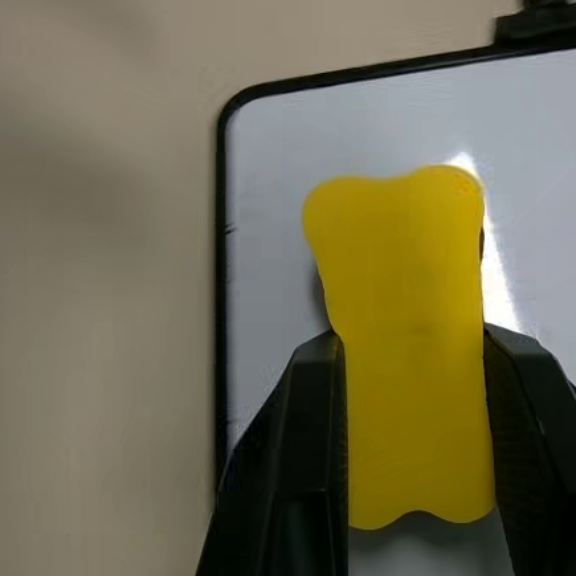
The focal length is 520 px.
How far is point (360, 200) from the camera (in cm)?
10.1
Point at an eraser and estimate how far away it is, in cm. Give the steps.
Location: (403, 329)
Edge pixels: (390, 178), (414, 509)
Apparent span = sqrt((414 - 390)^2 + (509 - 178)^2) = 332 px
True span: about 6.1 cm
Distance = focal length * true span / apparent span = 520 * 6.1 / 332 = 9.6 cm
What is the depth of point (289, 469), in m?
0.063
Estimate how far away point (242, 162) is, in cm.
13.7
